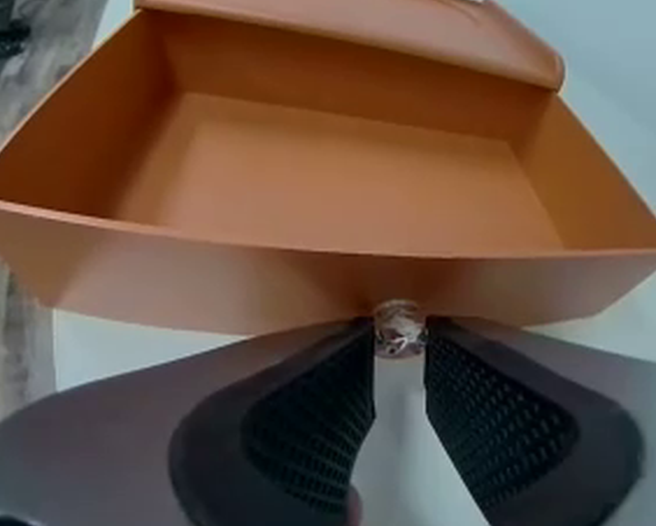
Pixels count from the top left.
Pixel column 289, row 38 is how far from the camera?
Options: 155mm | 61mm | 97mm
155mm
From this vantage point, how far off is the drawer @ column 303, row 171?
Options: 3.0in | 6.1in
6.1in
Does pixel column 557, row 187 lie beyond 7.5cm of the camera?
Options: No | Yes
Yes
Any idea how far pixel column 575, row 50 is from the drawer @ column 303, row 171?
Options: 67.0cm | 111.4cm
67.0cm
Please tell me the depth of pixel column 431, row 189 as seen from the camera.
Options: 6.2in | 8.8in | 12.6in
6.2in
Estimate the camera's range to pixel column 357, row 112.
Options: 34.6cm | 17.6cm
17.6cm
